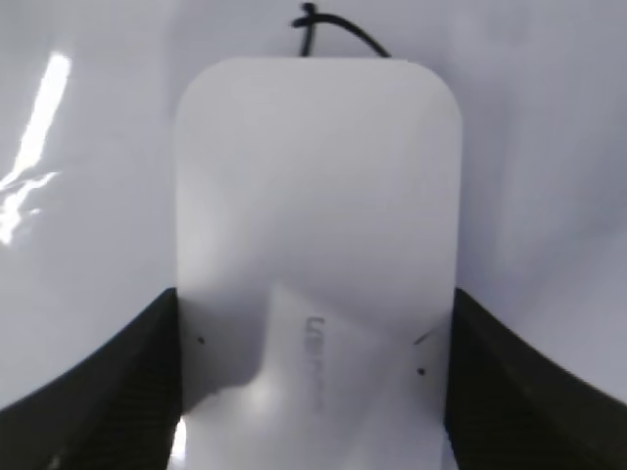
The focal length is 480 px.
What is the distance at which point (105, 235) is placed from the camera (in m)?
0.142

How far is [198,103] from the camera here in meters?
0.101

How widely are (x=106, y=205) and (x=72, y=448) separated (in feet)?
0.299

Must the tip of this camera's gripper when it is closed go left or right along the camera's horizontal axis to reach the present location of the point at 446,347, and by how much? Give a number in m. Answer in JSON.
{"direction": "right", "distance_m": 0.029}

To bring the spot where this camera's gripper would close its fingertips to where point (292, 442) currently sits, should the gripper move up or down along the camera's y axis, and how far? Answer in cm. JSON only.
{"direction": "down", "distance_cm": 2.5}

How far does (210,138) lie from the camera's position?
101mm

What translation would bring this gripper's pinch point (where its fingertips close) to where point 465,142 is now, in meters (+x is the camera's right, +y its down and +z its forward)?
(0.041, -0.045, 0.007)

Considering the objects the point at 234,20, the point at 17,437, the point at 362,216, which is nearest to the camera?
the point at 17,437

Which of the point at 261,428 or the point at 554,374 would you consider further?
the point at 261,428

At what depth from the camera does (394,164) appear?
101mm

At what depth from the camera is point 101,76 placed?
0.431ft

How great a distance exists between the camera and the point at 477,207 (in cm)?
13.2

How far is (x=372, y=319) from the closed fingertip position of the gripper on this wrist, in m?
0.022

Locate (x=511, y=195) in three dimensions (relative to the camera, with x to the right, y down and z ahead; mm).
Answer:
(53, -6, 131)

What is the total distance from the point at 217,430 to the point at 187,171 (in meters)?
0.058

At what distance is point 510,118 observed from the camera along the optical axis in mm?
126

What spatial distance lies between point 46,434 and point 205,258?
0.046 m

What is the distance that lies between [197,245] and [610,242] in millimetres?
110

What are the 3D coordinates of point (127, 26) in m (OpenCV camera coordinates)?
(-0.049, -0.050, 0.128)

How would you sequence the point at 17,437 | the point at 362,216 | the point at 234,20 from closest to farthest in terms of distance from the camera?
the point at 17,437 < the point at 362,216 < the point at 234,20

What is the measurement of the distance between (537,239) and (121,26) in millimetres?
126

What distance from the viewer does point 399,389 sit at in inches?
4.17

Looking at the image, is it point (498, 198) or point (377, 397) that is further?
point (498, 198)

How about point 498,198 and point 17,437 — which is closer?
point 17,437

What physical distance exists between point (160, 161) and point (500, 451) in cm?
10.7

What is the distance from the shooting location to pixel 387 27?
0.122m

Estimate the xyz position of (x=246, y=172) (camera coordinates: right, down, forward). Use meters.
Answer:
(-0.015, -0.009, 0.101)
